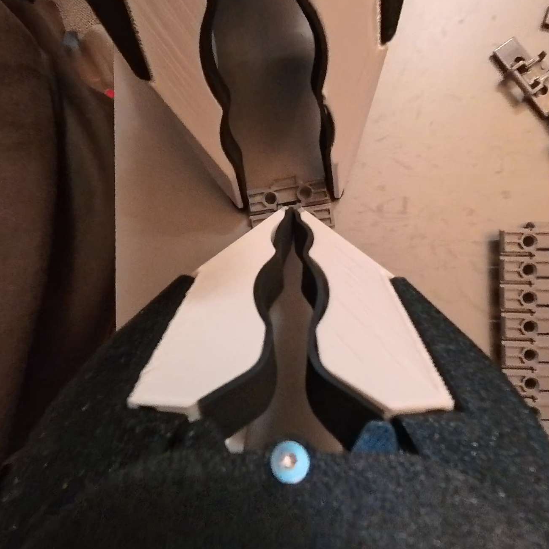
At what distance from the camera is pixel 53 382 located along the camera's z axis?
9.11 inches

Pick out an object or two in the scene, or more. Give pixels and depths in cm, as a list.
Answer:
- links (269, 197): 16.2 cm

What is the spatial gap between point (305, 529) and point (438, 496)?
0.063ft

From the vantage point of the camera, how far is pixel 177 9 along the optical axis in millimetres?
96

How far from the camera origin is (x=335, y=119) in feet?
0.39

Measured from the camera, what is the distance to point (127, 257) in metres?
0.18

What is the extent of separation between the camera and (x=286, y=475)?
0.06 metres

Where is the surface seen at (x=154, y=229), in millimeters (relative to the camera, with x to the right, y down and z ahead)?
(-58, -25, 173)

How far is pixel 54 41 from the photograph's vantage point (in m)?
0.23

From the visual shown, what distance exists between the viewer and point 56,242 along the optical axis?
0.20 m

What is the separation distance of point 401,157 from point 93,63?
270 mm

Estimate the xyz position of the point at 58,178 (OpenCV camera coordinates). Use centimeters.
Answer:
(-12.2, -5.7, 19.9)

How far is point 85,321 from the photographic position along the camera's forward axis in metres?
0.23
